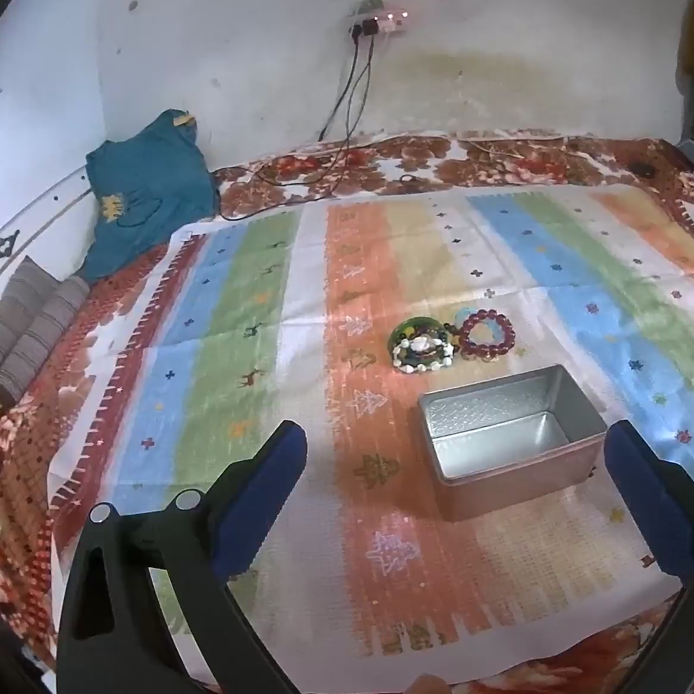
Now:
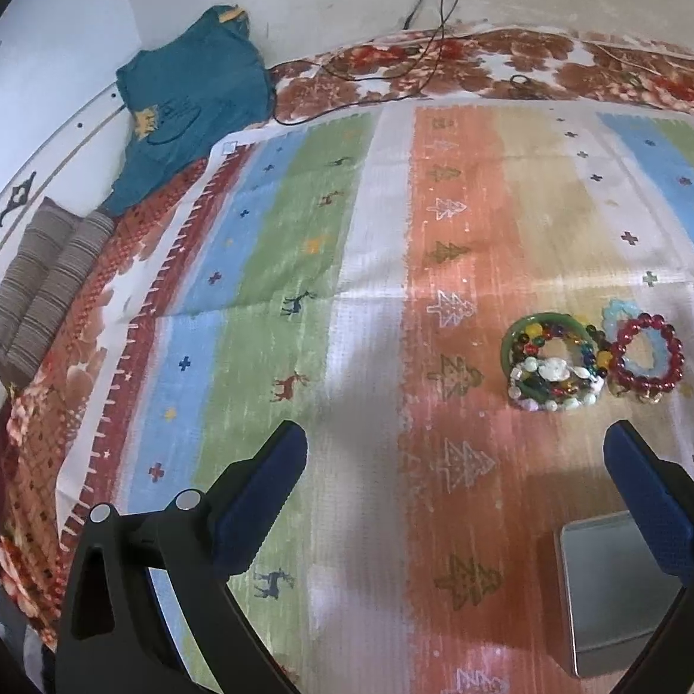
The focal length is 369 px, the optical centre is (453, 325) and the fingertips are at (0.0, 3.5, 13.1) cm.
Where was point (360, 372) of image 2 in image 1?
[298, 363]
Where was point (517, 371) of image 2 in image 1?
[396, 349]
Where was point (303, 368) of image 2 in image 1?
[260, 366]
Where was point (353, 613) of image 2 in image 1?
[296, 501]
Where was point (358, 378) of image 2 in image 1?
[297, 366]
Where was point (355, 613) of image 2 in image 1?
[298, 501]
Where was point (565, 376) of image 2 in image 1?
[427, 346]
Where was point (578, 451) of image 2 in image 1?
[443, 390]
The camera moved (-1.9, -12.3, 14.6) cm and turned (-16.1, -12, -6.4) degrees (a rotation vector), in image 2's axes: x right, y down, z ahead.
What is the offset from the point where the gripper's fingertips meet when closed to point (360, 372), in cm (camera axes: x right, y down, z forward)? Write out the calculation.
Match in image 1: (298, 363)
Lens distortion: small
With the camera's turn undone = (298, 363) rotated by (16.1, 12, 6.4) degrees = (384, 247)
Disparity in y = 247 - 372 = -125 px
Pixels from centre = 247 - 325 = -78 px
Depth = (focal length * move down - pixels from centre * move ahead) / disparity = (369 * (-12.3) - (-78) * 14.6) / (-125) = (-4538.7 - (-1138.8)) / (-125) = -3399.9 / (-125) = 27.2 cm
Right of the camera ≈ -7.1 cm
Down from the camera ≈ 3.6 cm
From the fingertips = (right, down, depth) - fingertips = (-7.1, 3.6, 27.2) - (0.0, 3.5, 13.1) = (-7.1, 0.1, 14.1) cm
Between the fingers? no
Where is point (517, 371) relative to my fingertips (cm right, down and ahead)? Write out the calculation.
Match in image 1: (396, 349)
Lens distortion: small
With the camera's turn undone = (396, 349) rotated by (16.1, 12, 6.4) degrees = (477, 242)
Disparity in y = 242 - 371 = -129 px
Pixels from centre = 242 - 325 = -83 px
Depth = (focal length * move down - pixels from centre * move ahead) / disparity = (369 * (-12.3) - (-83) * 14.6) / (-129) = (-4538.7 - (-1211.8)) / (-129) = -3326.9 / (-129) = 25.8 cm
Right of the camera = (x - centre x) * depth / focal length = (517 - 453) * 25.8 / 369 = 4.5 cm
Down from the camera = (y - centre y) * depth / focal length = (371 - 325) * 25.8 / 369 = 3.2 cm
From the fingertips = (right, down, depth) - fingertips = (4.5, 3.2, 25.8) - (0.0, 3.5, 13.1) = (4.5, -0.3, 12.7) cm
Between the fingers? no
